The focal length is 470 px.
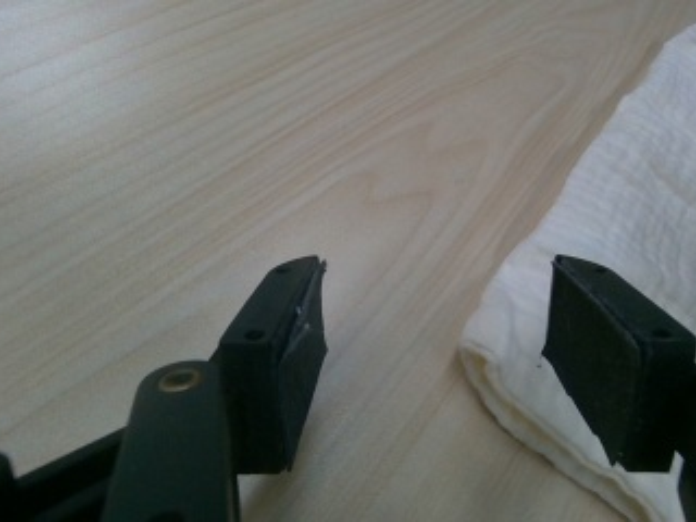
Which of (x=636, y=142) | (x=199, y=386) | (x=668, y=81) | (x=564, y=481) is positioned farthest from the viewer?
(x=668, y=81)

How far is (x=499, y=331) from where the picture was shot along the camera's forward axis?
135 mm

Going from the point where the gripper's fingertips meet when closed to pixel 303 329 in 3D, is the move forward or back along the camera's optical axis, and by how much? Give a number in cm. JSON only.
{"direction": "back", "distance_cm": 2.4}

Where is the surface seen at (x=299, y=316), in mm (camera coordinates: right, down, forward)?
(-8, 10, 85)

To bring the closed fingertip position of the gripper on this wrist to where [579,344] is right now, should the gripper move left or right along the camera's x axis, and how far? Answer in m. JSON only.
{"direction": "right", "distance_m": 0.024}

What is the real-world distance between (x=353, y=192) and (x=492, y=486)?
0.104m

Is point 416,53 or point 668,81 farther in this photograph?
point 668,81

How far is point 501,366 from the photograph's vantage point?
129 millimetres

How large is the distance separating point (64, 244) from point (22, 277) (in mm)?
13

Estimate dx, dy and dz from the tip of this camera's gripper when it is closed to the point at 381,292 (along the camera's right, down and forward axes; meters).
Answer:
(-0.009, 0.003, 0.040)

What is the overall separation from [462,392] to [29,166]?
151 mm

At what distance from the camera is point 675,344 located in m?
0.064

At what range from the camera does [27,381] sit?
0.407 ft

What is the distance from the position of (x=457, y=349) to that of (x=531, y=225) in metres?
0.063

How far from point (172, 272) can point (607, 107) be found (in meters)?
0.215

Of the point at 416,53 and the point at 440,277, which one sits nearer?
the point at 440,277

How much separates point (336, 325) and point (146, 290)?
2.17 inches

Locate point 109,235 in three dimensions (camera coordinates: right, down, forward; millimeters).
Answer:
(-70, -7, 147)

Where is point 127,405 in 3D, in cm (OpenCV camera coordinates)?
(-5.5, 3.7, 12.4)

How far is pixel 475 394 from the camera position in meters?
0.140

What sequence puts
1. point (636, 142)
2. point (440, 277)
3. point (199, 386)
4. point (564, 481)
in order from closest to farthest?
point (199, 386) → point (564, 481) → point (440, 277) → point (636, 142)

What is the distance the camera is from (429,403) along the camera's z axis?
13.6 cm

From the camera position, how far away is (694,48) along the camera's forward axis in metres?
0.271

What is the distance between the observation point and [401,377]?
0.139 m

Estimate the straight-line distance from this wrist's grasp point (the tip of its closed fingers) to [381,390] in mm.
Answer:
40

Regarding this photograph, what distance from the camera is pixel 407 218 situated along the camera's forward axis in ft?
0.553

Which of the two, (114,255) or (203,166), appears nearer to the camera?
(114,255)
